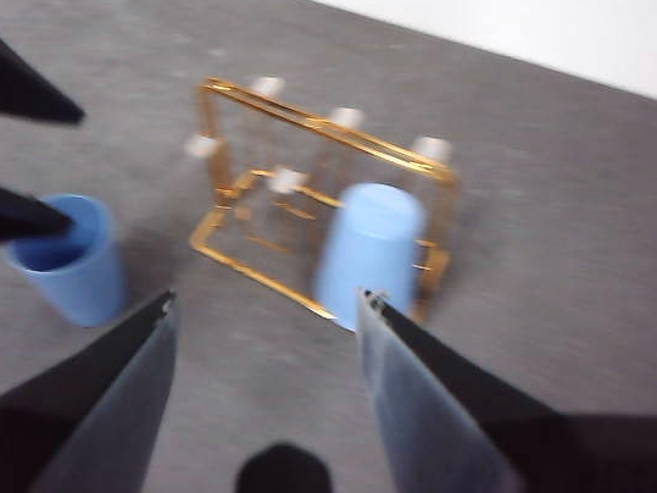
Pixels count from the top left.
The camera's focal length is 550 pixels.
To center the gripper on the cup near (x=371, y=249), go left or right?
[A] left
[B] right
B
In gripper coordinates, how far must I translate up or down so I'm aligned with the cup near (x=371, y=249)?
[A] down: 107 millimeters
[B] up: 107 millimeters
A
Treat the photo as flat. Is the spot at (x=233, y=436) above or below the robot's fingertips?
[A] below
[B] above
A
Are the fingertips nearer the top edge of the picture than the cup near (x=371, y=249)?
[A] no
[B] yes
A
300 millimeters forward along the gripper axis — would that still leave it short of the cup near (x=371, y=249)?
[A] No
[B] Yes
A
